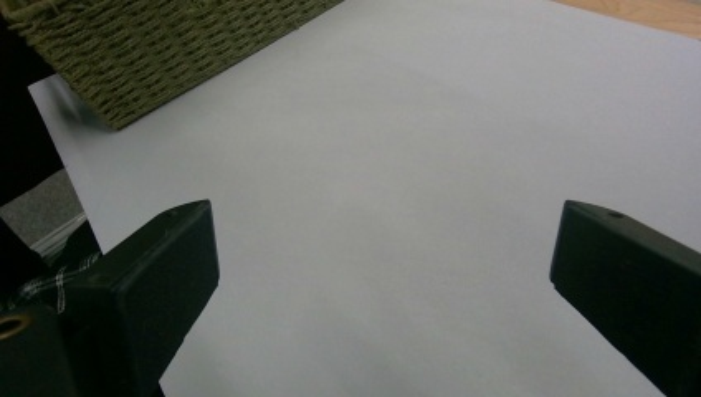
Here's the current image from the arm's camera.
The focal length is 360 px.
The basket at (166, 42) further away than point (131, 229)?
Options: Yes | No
Yes

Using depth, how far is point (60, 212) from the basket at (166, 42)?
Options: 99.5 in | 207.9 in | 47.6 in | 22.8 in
47.6 in

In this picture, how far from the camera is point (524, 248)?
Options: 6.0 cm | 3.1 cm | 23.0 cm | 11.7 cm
23.0 cm

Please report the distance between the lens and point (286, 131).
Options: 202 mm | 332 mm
332 mm

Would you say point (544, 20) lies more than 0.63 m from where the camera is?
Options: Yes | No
No

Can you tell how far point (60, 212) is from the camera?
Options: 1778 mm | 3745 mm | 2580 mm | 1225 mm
1225 mm

